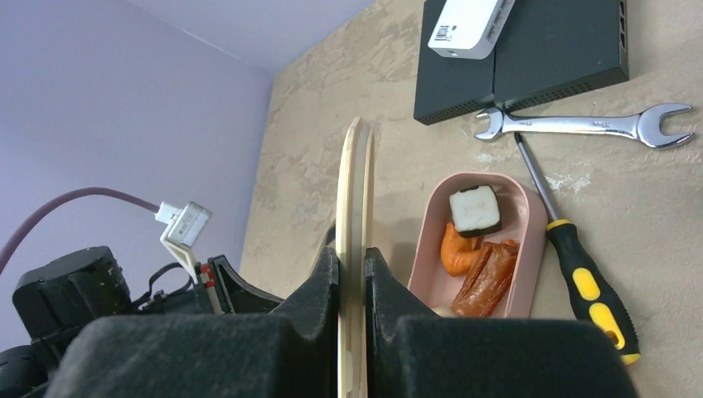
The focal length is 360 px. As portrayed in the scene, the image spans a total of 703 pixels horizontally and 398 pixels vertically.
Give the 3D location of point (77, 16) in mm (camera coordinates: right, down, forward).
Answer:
(-494, -329, 627)

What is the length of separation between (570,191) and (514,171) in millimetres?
54

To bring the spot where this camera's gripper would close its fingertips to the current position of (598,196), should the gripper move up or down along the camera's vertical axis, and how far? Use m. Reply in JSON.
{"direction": "up", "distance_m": 0.031}

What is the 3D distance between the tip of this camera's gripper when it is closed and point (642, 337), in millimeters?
217

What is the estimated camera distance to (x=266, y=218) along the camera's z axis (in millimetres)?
700

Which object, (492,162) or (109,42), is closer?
(492,162)

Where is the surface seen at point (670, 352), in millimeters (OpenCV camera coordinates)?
(195, 93, 222)

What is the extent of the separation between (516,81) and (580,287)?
18.4 centimetres

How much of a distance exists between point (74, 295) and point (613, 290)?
0.41 meters

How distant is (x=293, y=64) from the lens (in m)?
0.77

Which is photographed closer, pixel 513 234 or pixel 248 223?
pixel 513 234

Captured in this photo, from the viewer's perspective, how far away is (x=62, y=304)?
286mm

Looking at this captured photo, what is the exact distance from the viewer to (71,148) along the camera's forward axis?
0.61 metres

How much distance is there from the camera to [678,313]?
0.22 meters

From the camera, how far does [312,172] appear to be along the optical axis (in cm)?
60.4

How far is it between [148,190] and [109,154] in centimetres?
8.9

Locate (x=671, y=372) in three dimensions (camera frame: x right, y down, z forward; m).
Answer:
(0.194, 0.104, 0.220)

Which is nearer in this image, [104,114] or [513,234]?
[513,234]

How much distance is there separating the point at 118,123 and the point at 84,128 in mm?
53

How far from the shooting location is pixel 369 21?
0.58 metres

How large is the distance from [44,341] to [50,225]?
400 mm

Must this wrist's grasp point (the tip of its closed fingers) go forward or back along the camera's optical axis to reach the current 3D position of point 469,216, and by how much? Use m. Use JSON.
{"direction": "forward", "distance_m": 0.164}

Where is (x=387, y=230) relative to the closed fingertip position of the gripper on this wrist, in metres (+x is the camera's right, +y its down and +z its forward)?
(0.038, 0.007, 0.290)

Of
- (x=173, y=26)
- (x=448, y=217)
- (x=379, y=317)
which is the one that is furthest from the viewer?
(x=173, y=26)

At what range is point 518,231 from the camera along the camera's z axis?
0.31 metres

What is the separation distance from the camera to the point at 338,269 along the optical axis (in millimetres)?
120

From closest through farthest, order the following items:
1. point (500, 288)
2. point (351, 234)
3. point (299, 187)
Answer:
point (351, 234)
point (500, 288)
point (299, 187)
